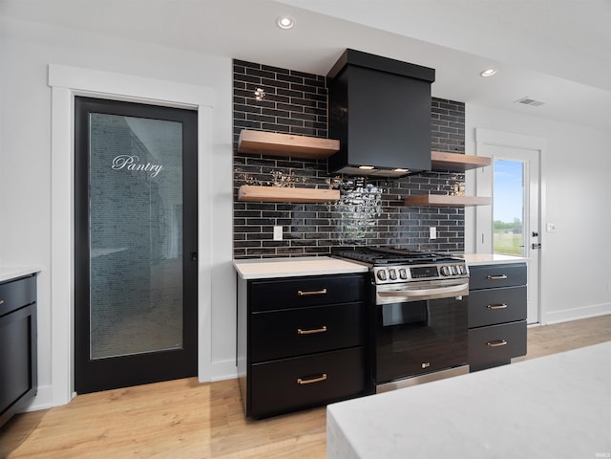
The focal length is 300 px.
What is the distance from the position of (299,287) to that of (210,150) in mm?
1340

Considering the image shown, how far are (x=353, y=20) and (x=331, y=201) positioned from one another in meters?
1.36

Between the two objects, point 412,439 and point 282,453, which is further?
point 282,453

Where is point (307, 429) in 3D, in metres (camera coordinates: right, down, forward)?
(0.01, 1.21, 1.84)

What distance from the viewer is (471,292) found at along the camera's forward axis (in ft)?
8.07

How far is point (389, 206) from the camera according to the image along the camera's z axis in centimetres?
301

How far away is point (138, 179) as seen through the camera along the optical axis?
2.37 metres

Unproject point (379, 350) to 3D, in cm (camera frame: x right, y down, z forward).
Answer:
(50, 82, 206)

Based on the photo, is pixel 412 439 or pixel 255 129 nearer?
pixel 412 439

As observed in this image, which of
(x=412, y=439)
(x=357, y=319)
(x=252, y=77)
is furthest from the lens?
(x=252, y=77)

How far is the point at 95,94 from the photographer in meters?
2.20

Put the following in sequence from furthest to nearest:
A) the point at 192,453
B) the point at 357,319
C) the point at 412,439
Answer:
the point at 357,319 → the point at 192,453 → the point at 412,439

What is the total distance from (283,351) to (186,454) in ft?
2.37

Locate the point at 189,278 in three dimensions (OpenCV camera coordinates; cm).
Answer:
(-95, 40, 248)

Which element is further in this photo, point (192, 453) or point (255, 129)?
point (255, 129)

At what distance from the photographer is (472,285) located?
2469 mm

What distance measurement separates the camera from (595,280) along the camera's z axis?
13.9 feet

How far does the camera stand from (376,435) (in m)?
0.38

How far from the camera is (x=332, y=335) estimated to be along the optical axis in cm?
202

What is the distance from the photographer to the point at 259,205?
8.45ft

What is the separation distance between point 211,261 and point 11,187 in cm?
138

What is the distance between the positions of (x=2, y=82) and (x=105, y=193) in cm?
91

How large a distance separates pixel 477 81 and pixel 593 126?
8.65 ft
